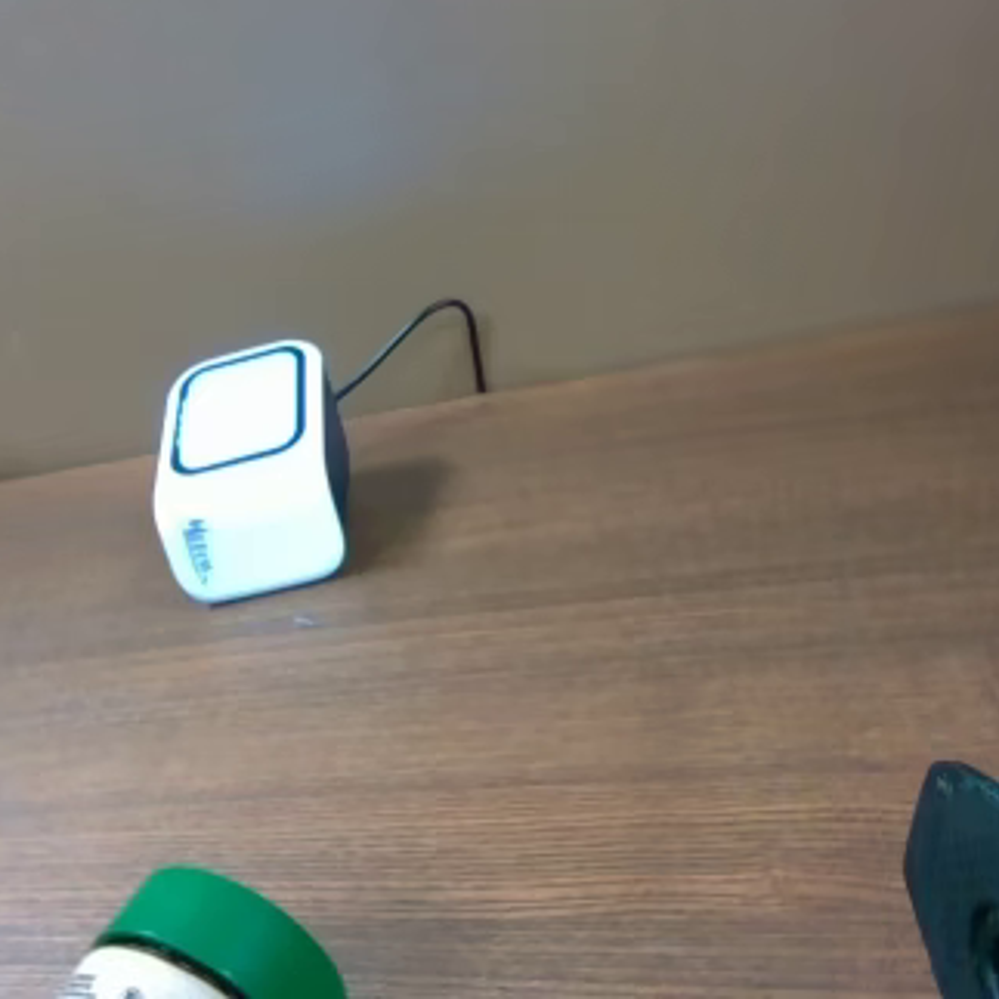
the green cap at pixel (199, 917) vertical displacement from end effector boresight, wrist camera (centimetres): 14 down
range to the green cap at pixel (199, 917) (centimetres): 24
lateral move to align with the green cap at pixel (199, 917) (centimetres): 6 left
